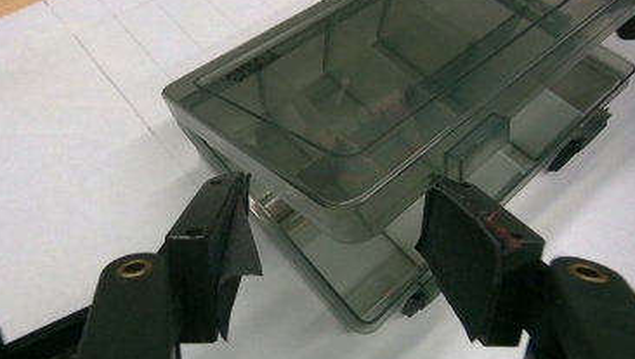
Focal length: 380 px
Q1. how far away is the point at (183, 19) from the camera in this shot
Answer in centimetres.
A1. approximately 26.3 centimetres

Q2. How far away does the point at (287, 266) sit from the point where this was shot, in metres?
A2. approximately 0.183 metres

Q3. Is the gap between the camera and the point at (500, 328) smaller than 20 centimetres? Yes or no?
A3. yes

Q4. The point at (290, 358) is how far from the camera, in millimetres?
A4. approximately 163 millimetres

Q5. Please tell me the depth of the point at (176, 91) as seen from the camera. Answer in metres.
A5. approximately 0.173 metres

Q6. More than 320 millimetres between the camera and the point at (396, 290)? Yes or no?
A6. no

